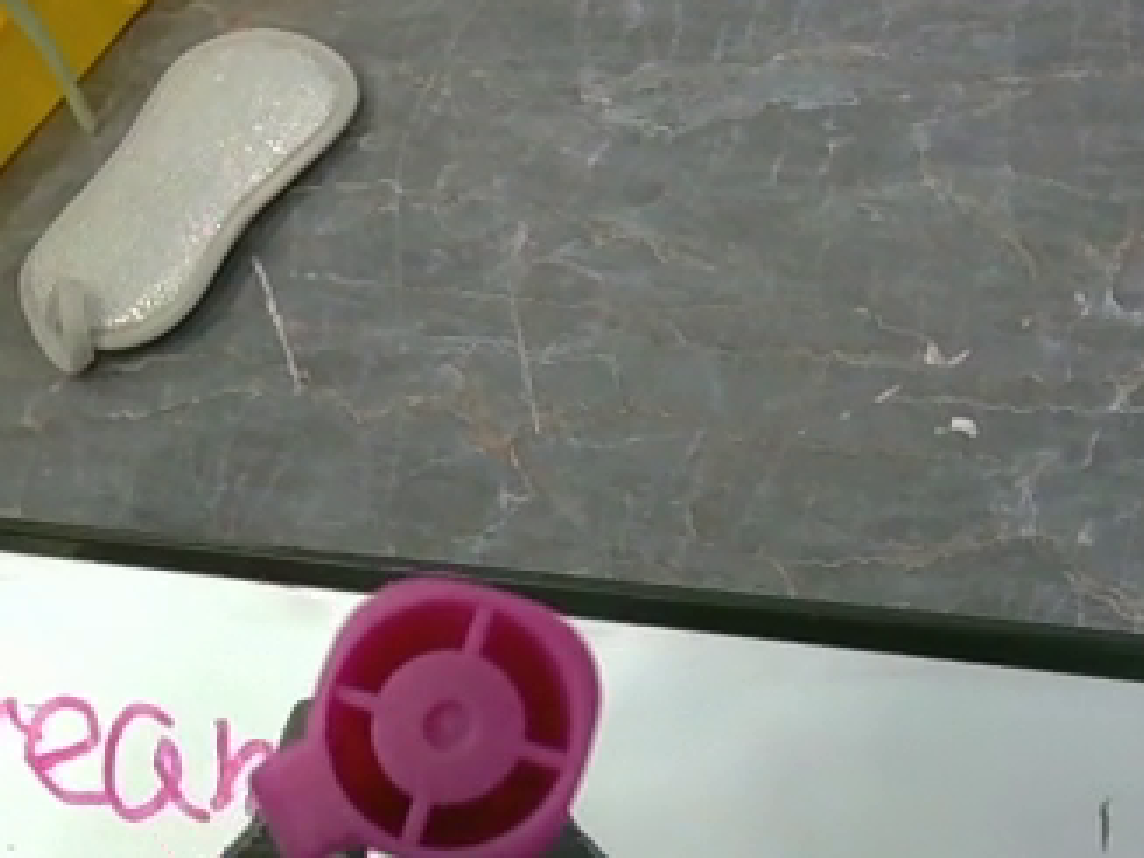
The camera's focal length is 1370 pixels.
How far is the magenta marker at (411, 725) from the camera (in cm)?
8.2
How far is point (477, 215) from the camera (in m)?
0.471
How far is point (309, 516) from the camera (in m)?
0.435
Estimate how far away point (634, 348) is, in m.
0.423
